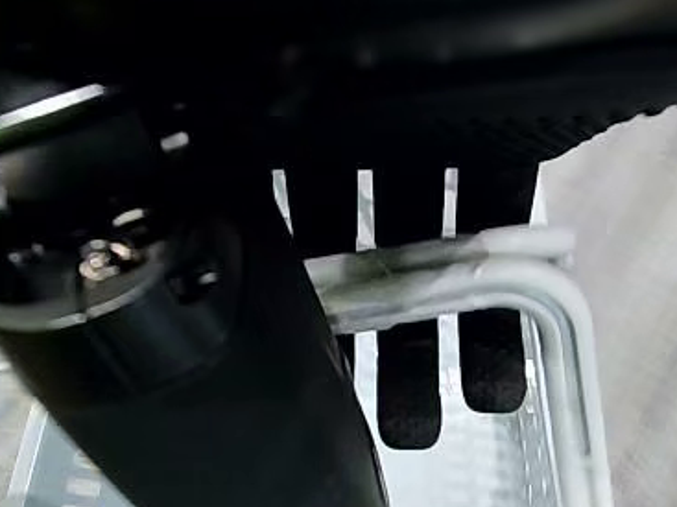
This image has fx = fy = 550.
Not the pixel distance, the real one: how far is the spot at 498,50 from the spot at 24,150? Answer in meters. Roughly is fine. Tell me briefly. The estimated distance from the spot at 24,150 to the spot at 498,50 is 0.05 meters.
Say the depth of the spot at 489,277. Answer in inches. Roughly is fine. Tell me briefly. The camera sees the spot at 489,277 at a depth of 4 inches.
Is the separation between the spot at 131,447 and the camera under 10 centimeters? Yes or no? Yes
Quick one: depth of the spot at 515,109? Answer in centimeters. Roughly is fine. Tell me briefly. Looking through the camera, the spot at 515,109 is about 6 centimeters away.
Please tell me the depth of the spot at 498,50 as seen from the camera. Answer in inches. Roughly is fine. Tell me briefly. The camera sees the spot at 498,50 at a depth of 2 inches.
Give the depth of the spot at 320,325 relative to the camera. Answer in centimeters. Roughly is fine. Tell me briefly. The spot at 320,325 has a depth from the camera of 7 centimeters.
